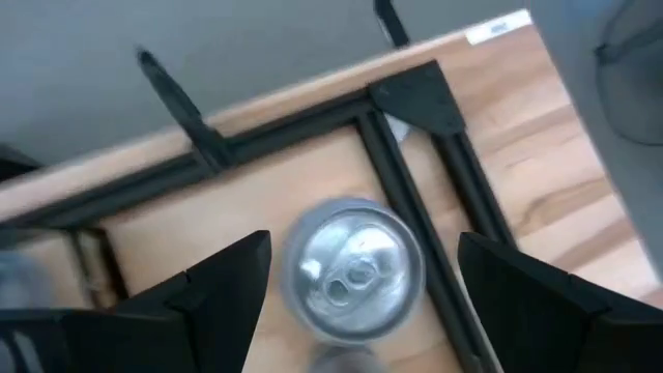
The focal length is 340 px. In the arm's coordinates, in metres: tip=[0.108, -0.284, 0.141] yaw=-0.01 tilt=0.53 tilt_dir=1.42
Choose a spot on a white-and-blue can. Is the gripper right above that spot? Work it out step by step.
White-and-blue can: pixel (352, 271)
Where the gripper would land: (334, 244)
Gap right in the image ≈ -0.002 m
Gap up in the image ≈ -0.010 m
Image right, in the arm's axes = (cos(yaw), sin(yaw)) = (cos(-0.01), sin(-0.01)) = (1.000, -0.010)
Image up, in the arm's axes = (-sin(yaw), cos(yaw)) = (0.010, 1.000)
Move = gap right * image right + gap up * image up = -0.002 * (1.000, -0.010) + (-0.010) * (0.010, 1.000) = (-0.002, -0.010) m
Target = tip + move = (0.108, -0.284) + (-0.002, -0.010) = (0.106, -0.294) m
Length of the move = sqrt((-0.002)^2 + (-0.010)^2) = 0.010 m
Lined up (within 0.02 m)? 0.010 < 0.02, so yes
